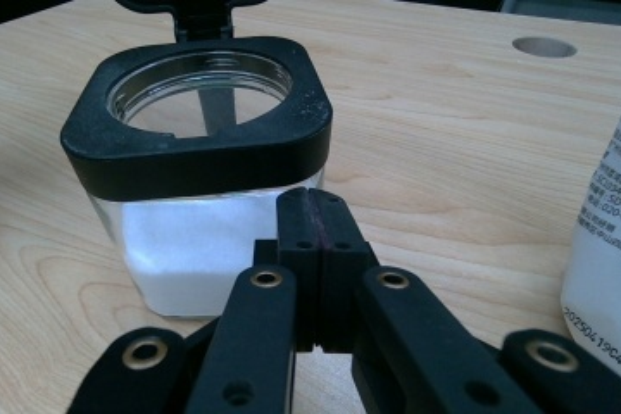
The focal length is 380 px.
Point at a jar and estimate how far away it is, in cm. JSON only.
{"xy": [199, 185], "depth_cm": 10.2}
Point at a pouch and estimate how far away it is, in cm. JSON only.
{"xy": [609, 259], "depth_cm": 10.8}
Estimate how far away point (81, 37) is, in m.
0.396
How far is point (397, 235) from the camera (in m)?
0.176
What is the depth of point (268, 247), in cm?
9.2
